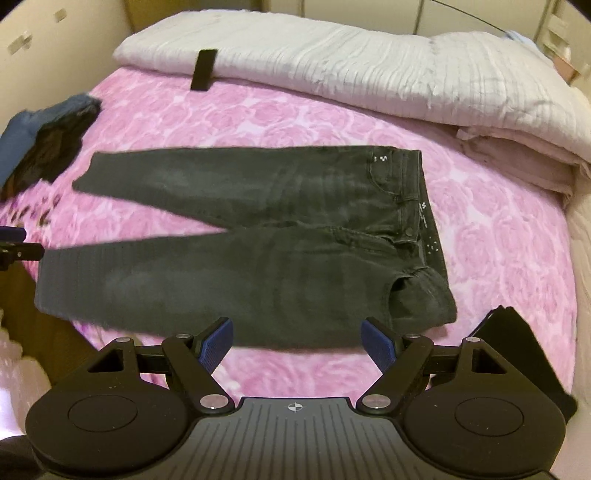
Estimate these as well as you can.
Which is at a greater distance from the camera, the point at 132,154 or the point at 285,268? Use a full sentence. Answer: Ranking the point at 132,154 and the point at 285,268 by depth, the farther comes out as the point at 132,154.
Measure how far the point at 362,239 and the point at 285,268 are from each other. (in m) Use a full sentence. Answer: The 3D distance between the point at 362,239 and the point at 285,268 comes to 0.143 m.
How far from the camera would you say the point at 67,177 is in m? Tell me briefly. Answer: The point at 67,177 sits 0.628 m from the camera.
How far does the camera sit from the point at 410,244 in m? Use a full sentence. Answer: Along the camera's viewing axis, the point at 410,244 is 0.451 m out.
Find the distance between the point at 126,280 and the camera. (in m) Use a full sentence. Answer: The point at 126,280 appears at a camera distance of 0.473 m.
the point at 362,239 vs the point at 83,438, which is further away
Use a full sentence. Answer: Comparing how far the point at 362,239 and the point at 83,438 are from the camera, the farther is the point at 362,239.
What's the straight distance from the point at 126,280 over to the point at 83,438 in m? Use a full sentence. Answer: The point at 126,280 and the point at 83,438 sit about 0.515 m from each other.
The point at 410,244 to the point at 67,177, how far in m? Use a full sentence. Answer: Taking depth into account, the point at 410,244 and the point at 67,177 are 0.957 m apart.
